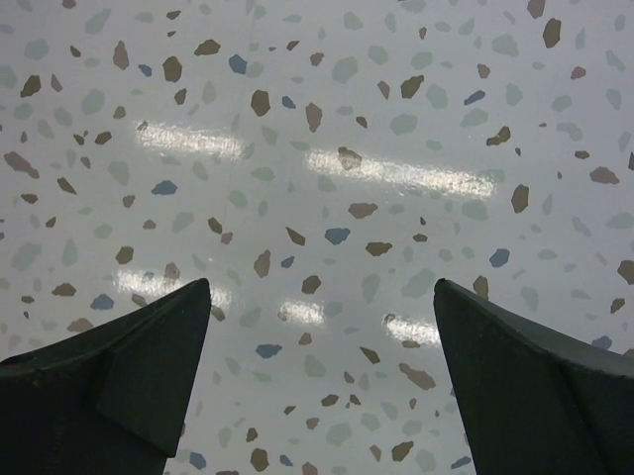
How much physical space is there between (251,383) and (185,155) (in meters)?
0.18

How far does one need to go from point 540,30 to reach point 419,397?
28.2 centimetres

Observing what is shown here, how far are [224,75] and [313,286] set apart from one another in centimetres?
17.0

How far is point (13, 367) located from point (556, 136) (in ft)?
1.05

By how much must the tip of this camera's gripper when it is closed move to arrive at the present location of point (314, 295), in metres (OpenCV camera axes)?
(-0.006, 0.021, 0.144)

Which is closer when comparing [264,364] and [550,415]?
[550,415]

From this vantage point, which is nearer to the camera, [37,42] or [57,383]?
[57,383]

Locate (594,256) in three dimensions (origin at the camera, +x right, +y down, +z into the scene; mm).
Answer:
(198, 10, 282)

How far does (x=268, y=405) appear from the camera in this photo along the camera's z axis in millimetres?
300

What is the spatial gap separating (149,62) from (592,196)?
1.120 feet

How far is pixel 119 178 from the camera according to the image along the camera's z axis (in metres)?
0.29

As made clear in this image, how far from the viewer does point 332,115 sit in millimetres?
285

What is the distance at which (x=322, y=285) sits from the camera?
29.3 cm

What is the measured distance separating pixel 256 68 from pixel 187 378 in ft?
0.77

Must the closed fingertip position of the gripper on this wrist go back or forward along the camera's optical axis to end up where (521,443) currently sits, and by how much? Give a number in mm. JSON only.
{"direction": "back", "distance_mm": 65}

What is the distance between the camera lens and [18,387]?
0.06m

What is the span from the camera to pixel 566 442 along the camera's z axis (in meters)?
0.07

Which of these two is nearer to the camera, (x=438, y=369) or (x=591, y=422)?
(x=591, y=422)

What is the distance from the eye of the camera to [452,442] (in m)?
0.30

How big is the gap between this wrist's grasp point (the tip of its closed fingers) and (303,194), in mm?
151

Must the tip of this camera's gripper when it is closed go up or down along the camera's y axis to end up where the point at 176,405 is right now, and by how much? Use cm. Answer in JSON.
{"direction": "down", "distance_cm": 3.0}

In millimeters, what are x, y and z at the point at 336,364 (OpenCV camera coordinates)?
(9, 92, 296)

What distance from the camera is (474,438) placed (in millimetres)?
110

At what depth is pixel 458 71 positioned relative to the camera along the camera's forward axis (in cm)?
27.8

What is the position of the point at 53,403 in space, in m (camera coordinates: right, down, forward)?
(-0.045, 0.026, 0.064)
